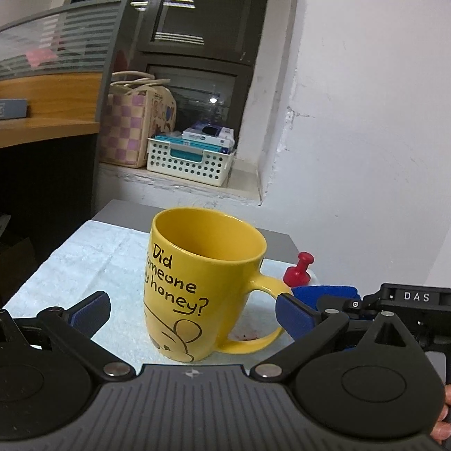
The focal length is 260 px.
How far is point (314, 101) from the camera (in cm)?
45.7
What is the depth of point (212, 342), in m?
0.194
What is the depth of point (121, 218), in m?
0.457
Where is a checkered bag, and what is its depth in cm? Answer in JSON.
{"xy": [137, 113], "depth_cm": 56.9}
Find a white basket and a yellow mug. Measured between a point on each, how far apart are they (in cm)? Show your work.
White basket: pixel (212, 169), depth ~ 59.1 cm
Yellow mug: pixel (204, 284), depth ~ 15.3 cm
Offset in the image plane ~ 17.8 cm
Depth offset = 59.1 - 15.3 = 43.8 cm
Straight-line distance = sqrt(offset in the image plane**2 + depth offset**2) = sqrt(17.8**2 + 43.8**2) = 47.3 cm
